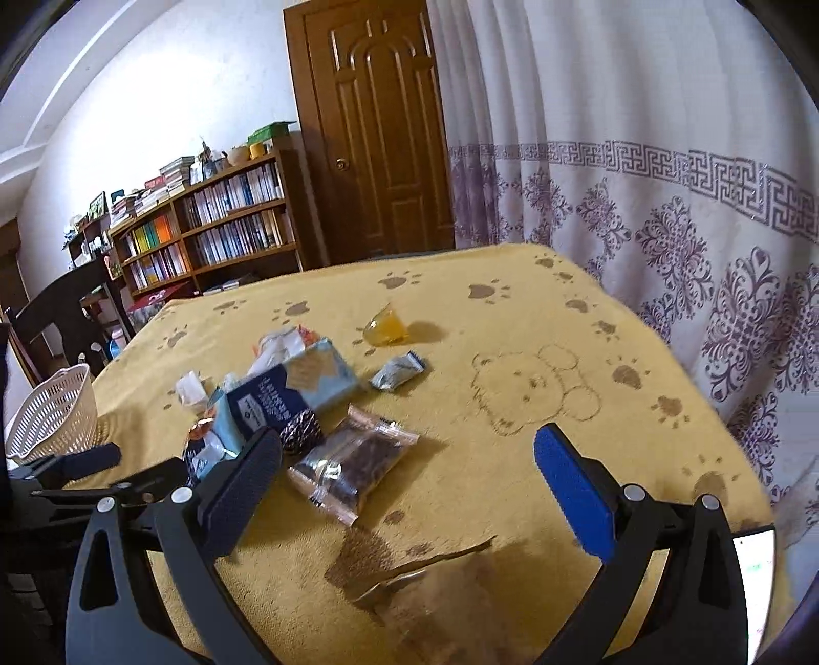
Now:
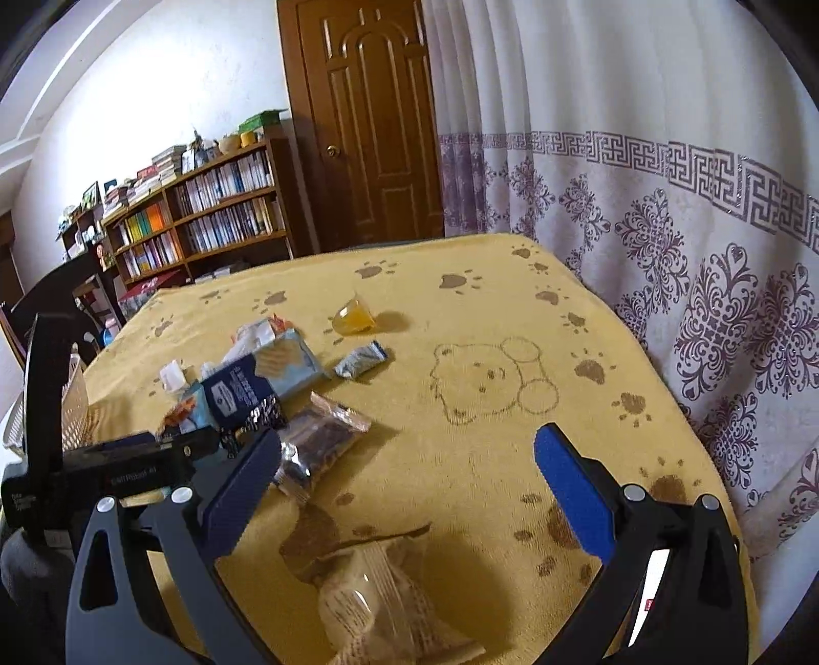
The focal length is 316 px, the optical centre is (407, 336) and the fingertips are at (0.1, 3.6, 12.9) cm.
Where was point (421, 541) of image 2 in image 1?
[488, 559]
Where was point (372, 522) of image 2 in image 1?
[427, 540]
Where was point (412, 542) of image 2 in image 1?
[482, 560]
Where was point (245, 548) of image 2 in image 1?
[287, 573]
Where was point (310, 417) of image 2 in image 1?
[350, 432]
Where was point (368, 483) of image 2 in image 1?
[419, 499]
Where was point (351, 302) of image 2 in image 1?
[383, 312]
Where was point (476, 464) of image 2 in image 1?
[530, 474]
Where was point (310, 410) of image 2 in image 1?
[350, 424]
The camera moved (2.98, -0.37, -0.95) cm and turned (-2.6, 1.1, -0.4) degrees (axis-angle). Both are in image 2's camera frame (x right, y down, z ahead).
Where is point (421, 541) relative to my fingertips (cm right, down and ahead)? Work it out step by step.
In image 1: (488, 559)
Lens distortion: too large to triangulate
Depth ~ 13.7 cm
Right of the camera ~ 0.7 cm
Down from the camera ~ 10.5 cm
From the fingertips = (right, down, depth) - fingertips = (0.7, 10.5, 13.7) - (0.1, 3.6, 12.9) = (0.6, 6.9, 0.8) cm
Is that point where the fingertips would close? no
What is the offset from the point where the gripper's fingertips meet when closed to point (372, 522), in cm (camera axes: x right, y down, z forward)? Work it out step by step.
In image 1: (427, 540)
Lens distortion: too large to triangulate
Depth ~ 17.3 cm
Right of the camera ~ -2.1 cm
Down from the camera ~ 11.7 cm
From the fingertips = (right, down, depth) - fingertips = (-2.1, 11.7, 17.3) - (0.1, 3.6, 12.9) = (-2.2, 8.1, 4.4) cm
Is that point where the fingertips would close? no
